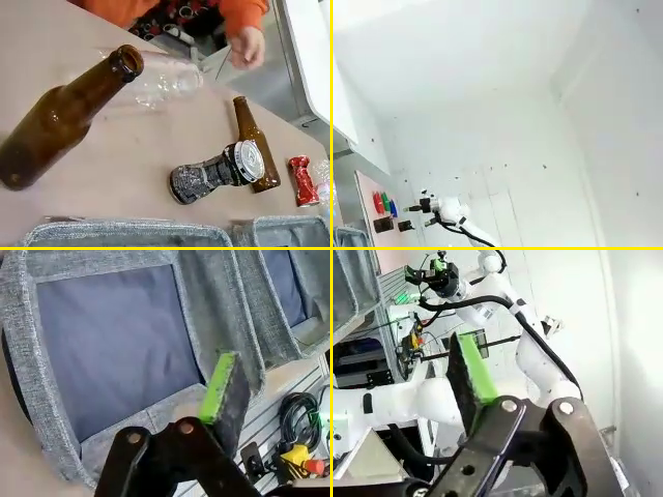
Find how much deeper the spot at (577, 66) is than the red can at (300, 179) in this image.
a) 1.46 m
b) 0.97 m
a) 1.46 m
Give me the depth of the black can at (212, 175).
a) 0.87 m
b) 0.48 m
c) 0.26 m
b) 0.48 m
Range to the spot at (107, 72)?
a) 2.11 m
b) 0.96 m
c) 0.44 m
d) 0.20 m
d) 0.20 m
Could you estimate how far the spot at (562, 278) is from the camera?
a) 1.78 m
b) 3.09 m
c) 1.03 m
b) 3.09 m
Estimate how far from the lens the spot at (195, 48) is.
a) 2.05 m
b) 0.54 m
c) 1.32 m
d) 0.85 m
a) 2.05 m
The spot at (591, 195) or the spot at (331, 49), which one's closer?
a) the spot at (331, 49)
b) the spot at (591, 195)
a) the spot at (331, 49)
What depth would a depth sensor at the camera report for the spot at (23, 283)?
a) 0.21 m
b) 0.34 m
a) 0.21 m
